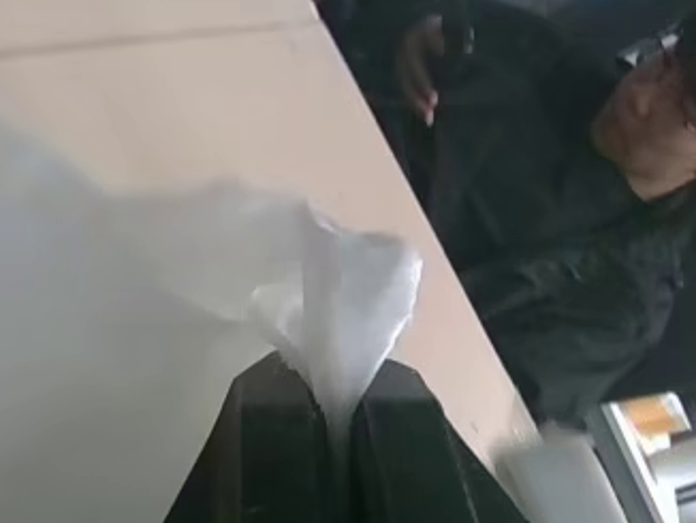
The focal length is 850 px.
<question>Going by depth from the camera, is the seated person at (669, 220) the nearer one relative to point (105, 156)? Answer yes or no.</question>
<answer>no</answer>
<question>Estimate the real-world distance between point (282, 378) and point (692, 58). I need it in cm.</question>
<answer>~98.6 centimeters</answer>
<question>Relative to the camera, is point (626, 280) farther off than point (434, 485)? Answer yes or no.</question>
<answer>yes</answer>
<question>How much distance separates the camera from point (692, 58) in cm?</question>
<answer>~96.7 centimeters</answer>
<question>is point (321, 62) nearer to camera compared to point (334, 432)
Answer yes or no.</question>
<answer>no</answer>
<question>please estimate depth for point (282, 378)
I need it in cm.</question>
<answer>~8.1 centimeters</answer>
